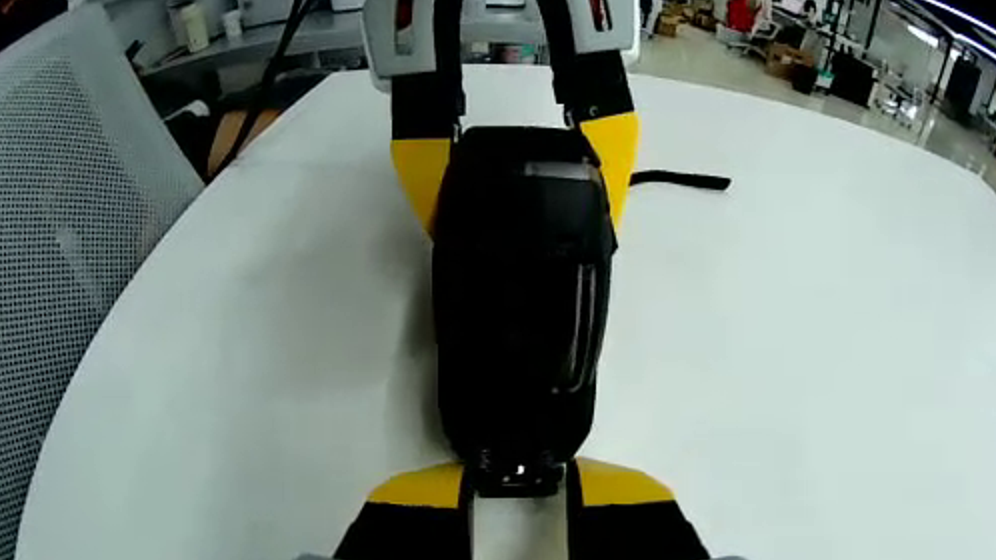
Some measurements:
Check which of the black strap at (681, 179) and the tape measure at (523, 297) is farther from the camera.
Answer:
The black strap is further.
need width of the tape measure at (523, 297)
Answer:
Somewhere near 4.2 centimeters.
